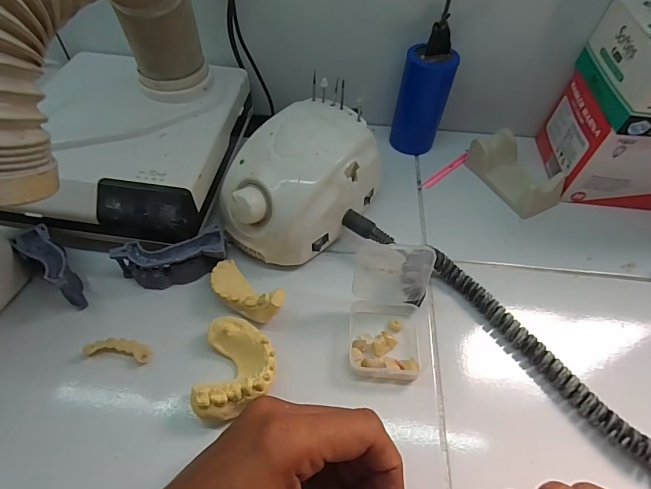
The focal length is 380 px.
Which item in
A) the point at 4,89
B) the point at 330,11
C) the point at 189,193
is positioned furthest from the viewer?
the point at 330,11

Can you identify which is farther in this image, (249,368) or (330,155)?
(330,155)

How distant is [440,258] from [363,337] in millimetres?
93

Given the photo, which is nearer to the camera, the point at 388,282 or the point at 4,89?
the point at 4,89

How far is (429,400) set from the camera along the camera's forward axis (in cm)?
27.4

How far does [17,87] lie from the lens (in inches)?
6.55

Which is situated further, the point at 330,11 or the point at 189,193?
the point at 330,11

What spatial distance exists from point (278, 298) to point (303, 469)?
0.404 ft

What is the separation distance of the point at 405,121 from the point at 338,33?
18.3 centimetres

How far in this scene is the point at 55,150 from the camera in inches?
11.75

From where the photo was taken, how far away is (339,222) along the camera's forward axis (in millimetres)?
332

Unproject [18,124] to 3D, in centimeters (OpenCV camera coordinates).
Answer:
(-14.2, -5.5, 17.0)

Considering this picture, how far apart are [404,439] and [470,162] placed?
0.286 meters

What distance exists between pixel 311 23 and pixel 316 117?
0.231 m

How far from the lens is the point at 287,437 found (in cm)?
18.1

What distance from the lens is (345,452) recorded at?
191mm

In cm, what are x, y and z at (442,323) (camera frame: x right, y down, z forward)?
(9.4, 6.4, 31.2)

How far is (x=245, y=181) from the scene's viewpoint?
1.001ft

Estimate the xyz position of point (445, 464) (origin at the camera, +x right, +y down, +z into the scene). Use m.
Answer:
(0.077, 0.142, 0.250)

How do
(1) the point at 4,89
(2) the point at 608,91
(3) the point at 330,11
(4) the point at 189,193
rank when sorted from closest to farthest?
(1) the point at 4,89 → (4) the point at 189,193 → (2) the point at 608,91 → (3) the point at 330,11

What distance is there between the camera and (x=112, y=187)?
11.52 inches

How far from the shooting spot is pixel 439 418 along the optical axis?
267 millimetres

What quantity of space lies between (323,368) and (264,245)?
4.25 inches
